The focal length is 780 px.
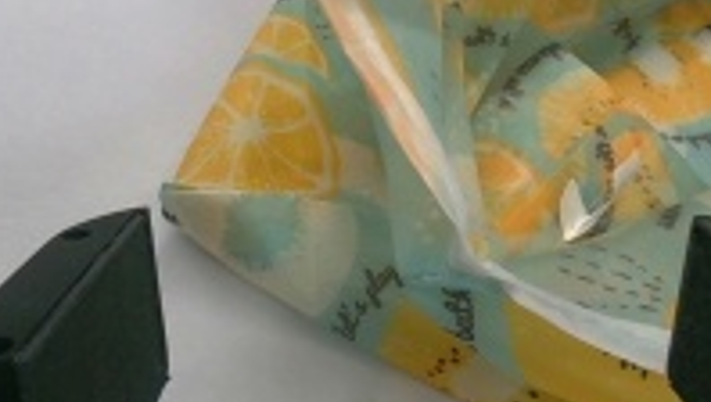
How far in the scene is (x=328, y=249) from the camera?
17.6cm

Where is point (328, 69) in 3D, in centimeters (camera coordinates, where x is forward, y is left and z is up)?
(20.6, 0.7, 3.3)

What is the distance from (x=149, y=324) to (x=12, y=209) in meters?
0.102

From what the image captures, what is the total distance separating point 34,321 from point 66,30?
0.166 m

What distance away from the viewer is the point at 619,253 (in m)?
0.169

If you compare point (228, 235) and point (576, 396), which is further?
point (228, 235)

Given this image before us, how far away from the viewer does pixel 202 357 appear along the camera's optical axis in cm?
17.6

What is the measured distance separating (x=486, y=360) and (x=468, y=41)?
8.1 centimetres

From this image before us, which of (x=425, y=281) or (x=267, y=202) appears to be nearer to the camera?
(x=425, y=281)

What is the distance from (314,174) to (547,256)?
5.9cm

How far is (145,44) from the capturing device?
0.225 m

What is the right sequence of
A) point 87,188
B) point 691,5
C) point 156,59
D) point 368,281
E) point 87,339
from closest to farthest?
point 87,339
point 368,281
point 87,188
point 156,59
point 691,5

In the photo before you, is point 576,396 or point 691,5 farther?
point 691,5

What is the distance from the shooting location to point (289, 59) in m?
0.203

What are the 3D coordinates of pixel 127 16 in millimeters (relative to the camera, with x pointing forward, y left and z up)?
(230, 65, 52)

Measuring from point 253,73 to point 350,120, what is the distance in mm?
27

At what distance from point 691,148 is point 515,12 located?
6.6 cm

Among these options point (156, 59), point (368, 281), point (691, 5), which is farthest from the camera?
point (691, 5)

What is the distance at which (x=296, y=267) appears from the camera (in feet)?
0.574

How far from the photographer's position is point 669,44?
0.257m

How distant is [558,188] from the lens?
18.3 cm

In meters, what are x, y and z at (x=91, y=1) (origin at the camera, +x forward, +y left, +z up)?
(0.231, 0.075, 0.056)

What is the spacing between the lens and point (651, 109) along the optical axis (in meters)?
0.240
